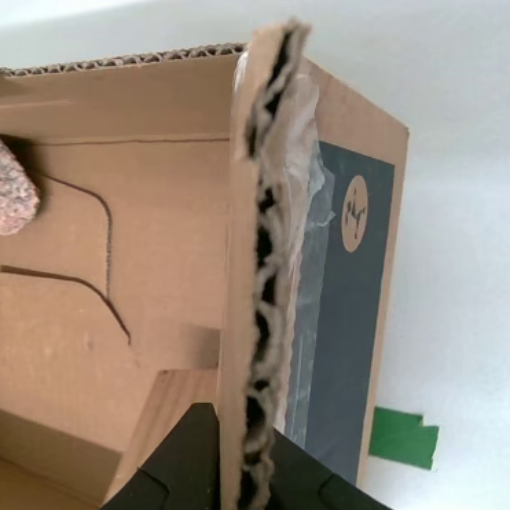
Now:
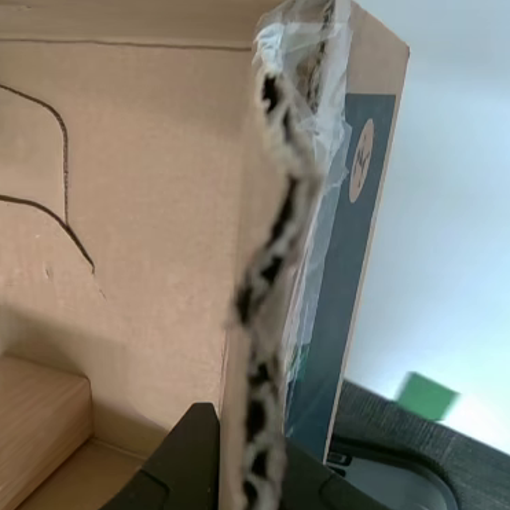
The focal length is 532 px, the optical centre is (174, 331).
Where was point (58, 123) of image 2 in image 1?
[104, 209]
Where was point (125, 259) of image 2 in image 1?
[158, 329]
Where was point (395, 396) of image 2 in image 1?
moved
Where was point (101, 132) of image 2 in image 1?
[139, 216]
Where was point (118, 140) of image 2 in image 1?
[155, 222]
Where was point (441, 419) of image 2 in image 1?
moved
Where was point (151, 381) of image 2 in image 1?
hidden
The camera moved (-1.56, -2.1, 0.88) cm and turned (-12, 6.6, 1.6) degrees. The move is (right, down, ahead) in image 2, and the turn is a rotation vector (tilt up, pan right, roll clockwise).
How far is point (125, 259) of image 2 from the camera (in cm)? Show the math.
Match in image 1: (158, 329)
Lens distortion: small
With the camera's turn undone = (158, 329) rotated by (12, -6.6, -1.6) degrees = (93, 216)
Disparity in y = 216 - 259 = -43 px
Pixels from centre = 216 - 331 = -115 px
Depth = (focal length * move down - pixels from centre * move ahead) / disparity = (532 * (-2.1) - (-115) * 0.88) / (-43) = (-1117.2 - (-101.2)) / (-43) = -1016 / (-43) = 23.6 cm
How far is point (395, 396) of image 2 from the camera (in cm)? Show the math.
Match in image 1: it moved, so can't triangulate
Estimated depth ~ 21.6 cm
